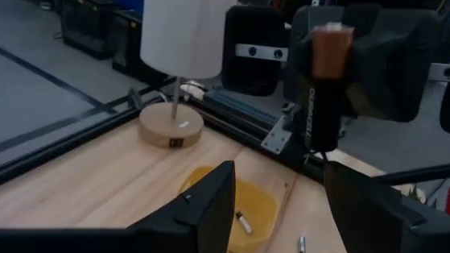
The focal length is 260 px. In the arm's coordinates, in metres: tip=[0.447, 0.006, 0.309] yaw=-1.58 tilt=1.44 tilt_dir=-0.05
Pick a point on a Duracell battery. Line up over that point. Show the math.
Duracell battery: pixel (332, 35)
Where the gripper would land: (280, 171)
Error right in the picture ~ -0.003 m
Error up in the picture ~ 0.006 m
Picture right, in the arm's axes = (cos(yaw), sin(yaw)) = (cos(-1.58), sin(-1.58)) = (-0.009, -1.000)
Picture up, in the arm's axes = (-sin(yaw), cos(yaw)) = (1.000, -0.009)
Move = error right * picture right + error up * picture up = -0.003 * (-0.009, -1.000) + 0.006 * (1.000, -0.009) = (0.006, 0.003) m
Goal = tip + move = (0.447, 0.006) + (0.006, 0.003) = (0.453, 0.009) m
Distance to move = sqrt(0.006**2 + 0.003**2) = 0.007 m
Lined up before moving (within 0.02 m)? 0.007 < 0.02, so yes
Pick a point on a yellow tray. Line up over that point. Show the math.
Yellow tray: pixel (255, 203)
Where the gripper would land: (280, 171)
Error right in the picture ~ 0.076 m (measured in the arm's xy plane; from this camera angle, the point appears left of the landing spot)
Error up in the picture ~ 0.254 m (measured in the arm's xy plane; from this camera angle, the point appears below the landing spot)
Picture right, in the arm's axes = (cos(yaw), sin(yaw)) = (cos(-1.58), sin(-1.58)) = (-0.009, -1.000)
Picture up, in the arm's axes = (-sin(yaw), cos(yaw)) = (1.000, -0.009)
Move = error right * picture right + error up * picture up = 0.076 * (-0.009, -1.000) + 0.254 * (1.000, -0.009) = (0.253, -0.078) m
Goal = tip + move = (0.447, 0.006) + (0.253, -0.078) = (0.700, -0.072) m
Distance to move = sqrt(0.253**2 + (-0.078)**2) = 0.265 m
Lined up before moving (within 0.02 m)? 0.265 >= 0.02, so no
